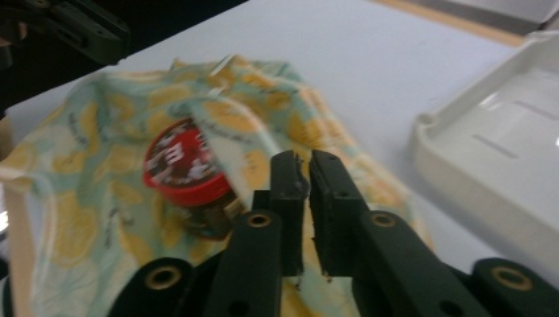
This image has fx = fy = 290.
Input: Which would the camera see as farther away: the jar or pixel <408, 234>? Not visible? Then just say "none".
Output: the jar
